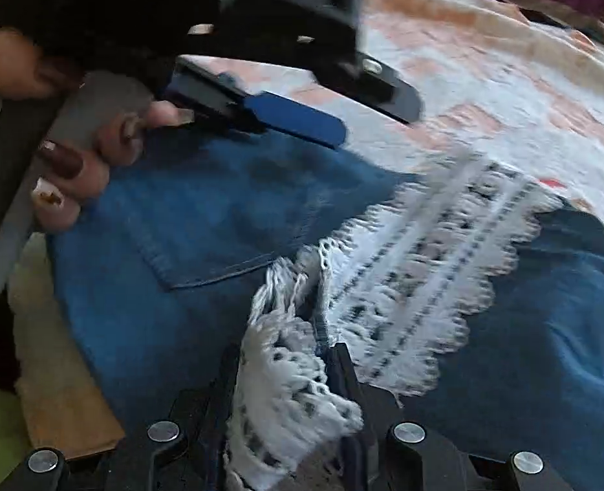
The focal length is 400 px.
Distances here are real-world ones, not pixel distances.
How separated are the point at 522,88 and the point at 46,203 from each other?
426 mm

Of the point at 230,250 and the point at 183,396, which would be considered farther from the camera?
the point at 230,250

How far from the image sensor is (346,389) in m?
0.091

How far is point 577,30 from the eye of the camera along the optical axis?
538mm

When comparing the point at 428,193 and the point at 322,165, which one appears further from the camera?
the point at 322,165

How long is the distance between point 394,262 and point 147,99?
0.111 meters

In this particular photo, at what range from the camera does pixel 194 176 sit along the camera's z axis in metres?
0.207

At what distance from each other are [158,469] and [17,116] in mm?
110

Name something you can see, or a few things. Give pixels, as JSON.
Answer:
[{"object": "lace hem", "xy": [437, 262]}, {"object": "pants", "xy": [540, 379]}]

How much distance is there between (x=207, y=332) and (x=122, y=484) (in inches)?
3.73

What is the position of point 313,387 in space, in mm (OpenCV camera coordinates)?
(3, 31, 85)

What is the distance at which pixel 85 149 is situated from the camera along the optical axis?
0.379 feet

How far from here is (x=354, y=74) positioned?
0.138 meters

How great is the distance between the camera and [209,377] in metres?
0.138

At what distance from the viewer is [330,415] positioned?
7.8 cm

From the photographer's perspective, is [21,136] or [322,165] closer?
[21,136]

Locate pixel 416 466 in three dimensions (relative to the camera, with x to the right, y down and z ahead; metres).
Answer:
(0.023, 0.042, 0.066)

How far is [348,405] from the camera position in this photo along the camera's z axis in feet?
0.267
